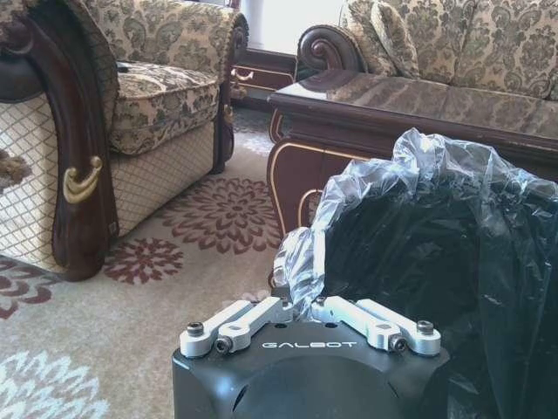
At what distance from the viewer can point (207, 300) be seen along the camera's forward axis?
2.845 ft

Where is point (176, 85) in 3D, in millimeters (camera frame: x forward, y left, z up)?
(1014, 307, 381)

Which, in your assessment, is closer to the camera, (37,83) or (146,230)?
(37,83)

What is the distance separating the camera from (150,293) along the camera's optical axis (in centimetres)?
86.5

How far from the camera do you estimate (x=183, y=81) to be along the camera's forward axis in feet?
3.454

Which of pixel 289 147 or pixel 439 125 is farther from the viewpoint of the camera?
pixel 289 147

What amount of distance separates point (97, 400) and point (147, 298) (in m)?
0.269

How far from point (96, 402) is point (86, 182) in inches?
17.91

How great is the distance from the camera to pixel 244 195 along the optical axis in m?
1.414

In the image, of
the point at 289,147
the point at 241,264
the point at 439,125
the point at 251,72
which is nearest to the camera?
the point at 439,125

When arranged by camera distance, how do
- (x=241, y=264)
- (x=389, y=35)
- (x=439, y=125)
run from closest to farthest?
(x=439, y=125) → (x=241, y=264) → (x=389, y=35)

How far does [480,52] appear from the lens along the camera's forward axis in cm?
202.7

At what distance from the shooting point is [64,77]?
0.661 metres

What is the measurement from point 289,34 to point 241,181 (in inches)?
62.54

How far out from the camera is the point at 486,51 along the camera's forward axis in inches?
79.48

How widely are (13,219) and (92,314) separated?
10.70 inches

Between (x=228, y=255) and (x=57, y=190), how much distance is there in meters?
0.483

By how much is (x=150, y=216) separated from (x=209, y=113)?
1.373 ft

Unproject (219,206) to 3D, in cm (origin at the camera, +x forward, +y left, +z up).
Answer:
(131.3, 23.2, 2.8)

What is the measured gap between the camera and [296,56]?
183.4 centimetres

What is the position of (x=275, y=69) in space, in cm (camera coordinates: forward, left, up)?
(190.5, 2.8, 80.3)

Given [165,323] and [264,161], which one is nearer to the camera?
[165,323]

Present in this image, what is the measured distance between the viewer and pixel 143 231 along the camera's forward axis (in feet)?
3.620
